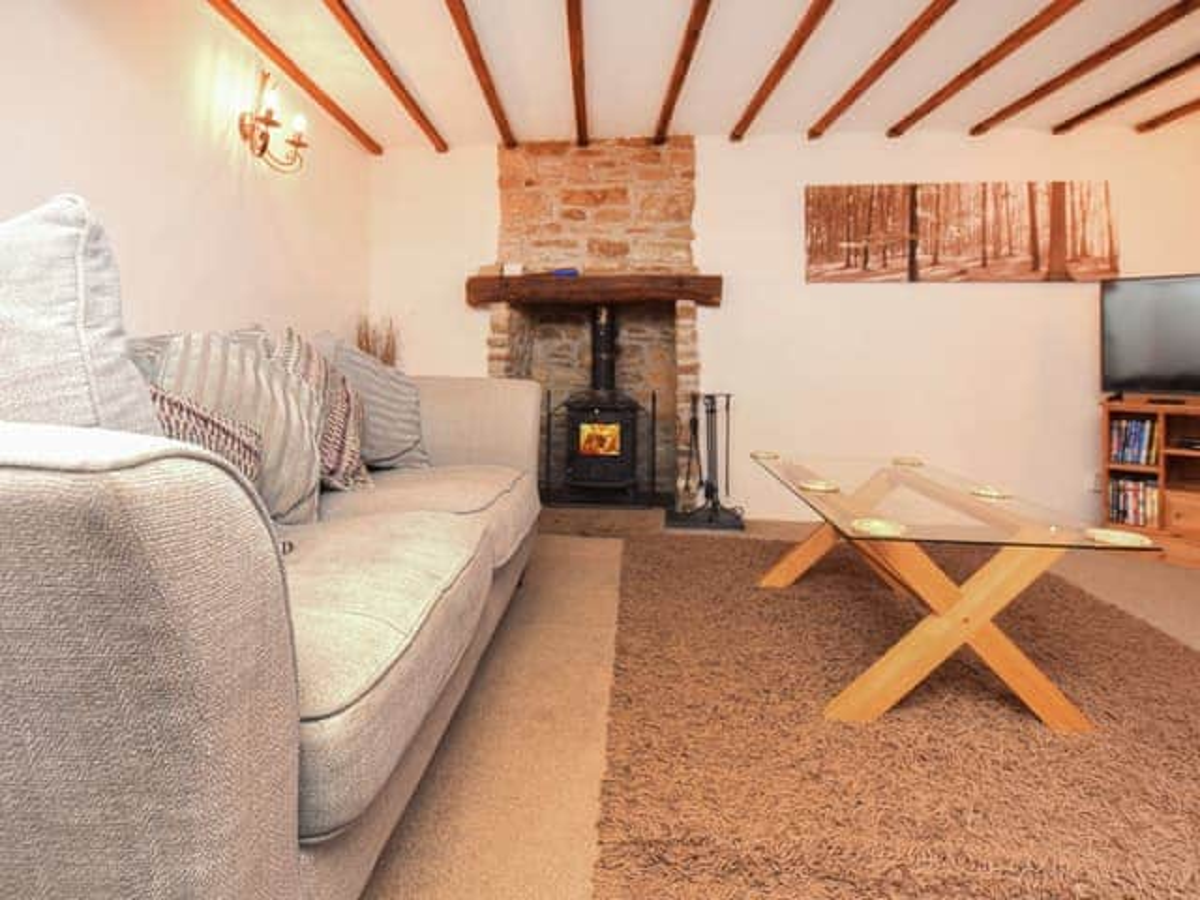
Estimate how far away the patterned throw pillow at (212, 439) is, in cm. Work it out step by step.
Opposite edges: (152, 399), (260, 460)
Real size ≈ 25.6 cm
Size in the image = √((260 − 152)² + (460 − 399)²) = 124 px
Focal length ≈ 630 px
Distance = focal length × real size ÷ size in the image = 630 × 25.6 ÷ 124 = 130.1 cm
